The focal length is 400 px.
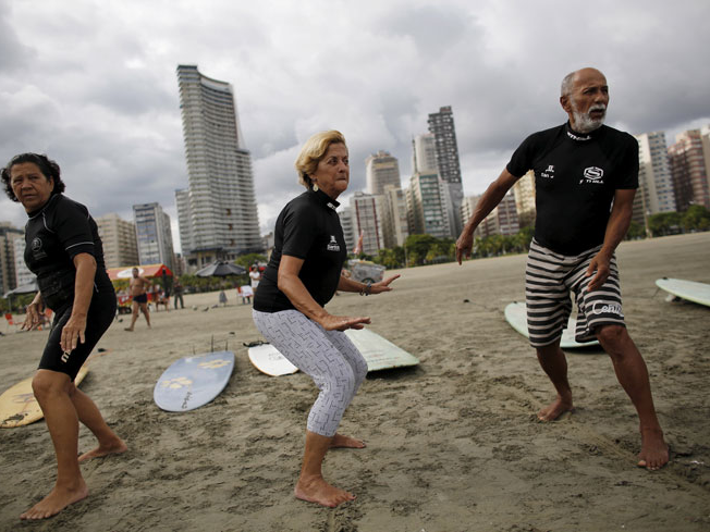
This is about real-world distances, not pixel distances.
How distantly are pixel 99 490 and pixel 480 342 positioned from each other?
459 cm

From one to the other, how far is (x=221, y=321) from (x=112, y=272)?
20.3 m

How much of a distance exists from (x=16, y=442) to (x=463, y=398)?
12.8ft

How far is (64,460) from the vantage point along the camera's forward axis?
2.38m

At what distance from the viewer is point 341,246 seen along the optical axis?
235 centimetres

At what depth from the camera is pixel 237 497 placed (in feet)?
7.35

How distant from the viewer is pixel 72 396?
2734 mm

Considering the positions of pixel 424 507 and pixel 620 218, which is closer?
pixel 424 507

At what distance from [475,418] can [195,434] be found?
7.42ft

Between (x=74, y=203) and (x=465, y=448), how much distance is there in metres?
2.95

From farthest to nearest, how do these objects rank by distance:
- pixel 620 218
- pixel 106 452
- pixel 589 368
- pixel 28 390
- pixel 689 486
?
pixel 28 390 → pixel 589 368 → pixel 106 452 → pixel 620 218 → pixel 689 486

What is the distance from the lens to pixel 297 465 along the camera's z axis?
8.52 ft

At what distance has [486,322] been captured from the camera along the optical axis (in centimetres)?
702

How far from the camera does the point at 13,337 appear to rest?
14.5 m

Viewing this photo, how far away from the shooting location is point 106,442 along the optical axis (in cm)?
303

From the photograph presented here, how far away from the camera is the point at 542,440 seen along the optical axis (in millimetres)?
2597

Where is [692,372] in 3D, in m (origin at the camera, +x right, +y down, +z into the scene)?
(3.00, 0.95, 3.58)

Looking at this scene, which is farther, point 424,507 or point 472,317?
point 472,317

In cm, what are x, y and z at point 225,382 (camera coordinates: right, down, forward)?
(-144, 131, 453)

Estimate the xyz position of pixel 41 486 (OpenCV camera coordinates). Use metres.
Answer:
(-2.04, 1.45, 2.64)

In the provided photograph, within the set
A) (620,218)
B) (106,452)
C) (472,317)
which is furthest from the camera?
(472,317)

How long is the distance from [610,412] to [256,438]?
2.62 metres

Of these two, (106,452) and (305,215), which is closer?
(305,215)
